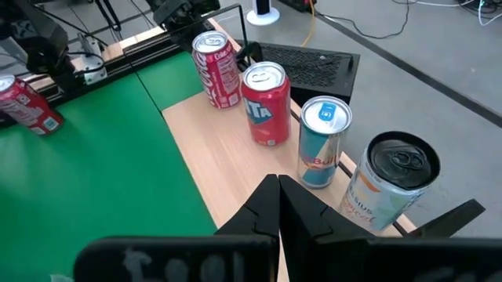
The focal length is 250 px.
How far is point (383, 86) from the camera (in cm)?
164.4
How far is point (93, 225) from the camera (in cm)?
41.3
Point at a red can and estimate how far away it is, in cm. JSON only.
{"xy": [265, 86], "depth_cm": 32.0}
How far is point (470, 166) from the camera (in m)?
1.22
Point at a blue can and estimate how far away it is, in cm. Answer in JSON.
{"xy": [326, 113], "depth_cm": 26.7}
